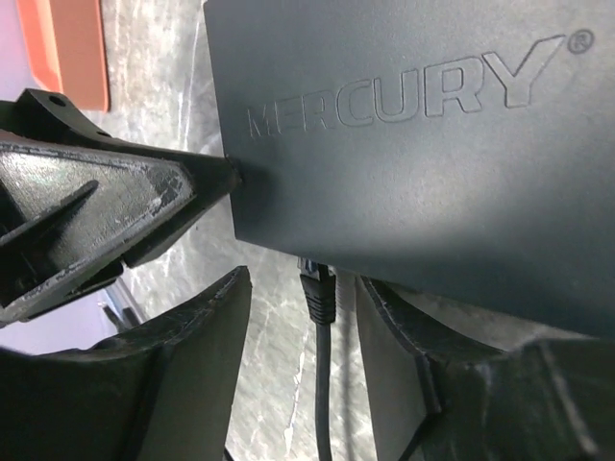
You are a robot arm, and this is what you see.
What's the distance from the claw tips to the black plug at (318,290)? About 0.9 cm
